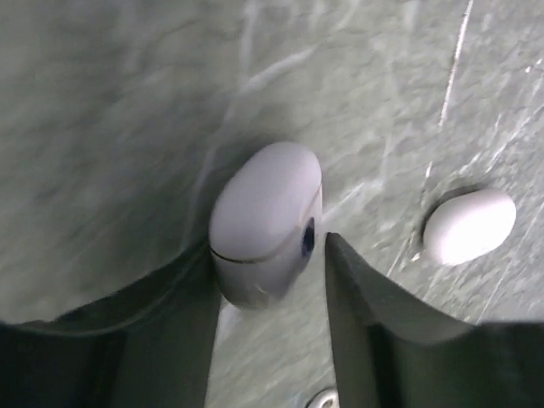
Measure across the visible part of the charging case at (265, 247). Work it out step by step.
True size: about 5.0 cm
Edge pixels: (265, 147), (265, 306)
Apparent size = 306 - 147 = 159 px
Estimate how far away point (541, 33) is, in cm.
22.3
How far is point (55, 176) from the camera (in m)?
0.112
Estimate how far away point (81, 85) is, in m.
0.107
